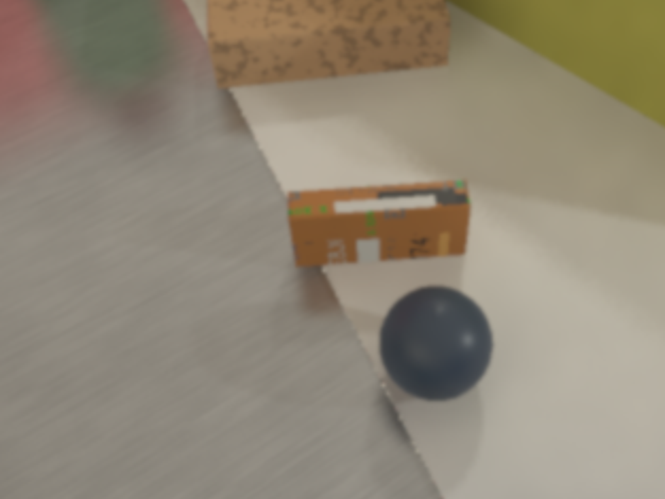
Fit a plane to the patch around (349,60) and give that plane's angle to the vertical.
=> 0 deg.
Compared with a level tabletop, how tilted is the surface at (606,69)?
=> 90 deg.
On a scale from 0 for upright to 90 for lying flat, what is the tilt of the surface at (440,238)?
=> 0 deg.
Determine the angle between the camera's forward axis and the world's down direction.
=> 34 deg.
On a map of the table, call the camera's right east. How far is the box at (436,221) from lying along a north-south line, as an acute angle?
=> 88 deg.
